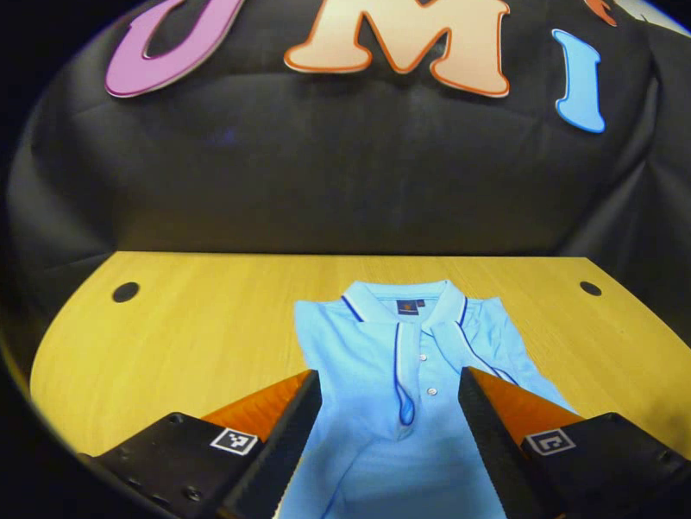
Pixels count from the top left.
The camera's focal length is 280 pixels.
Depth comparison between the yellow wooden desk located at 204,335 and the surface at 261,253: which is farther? The surface at 261,253 is deeper.
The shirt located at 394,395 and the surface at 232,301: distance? It's about 23.2 cm.
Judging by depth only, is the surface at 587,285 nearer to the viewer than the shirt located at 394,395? No.
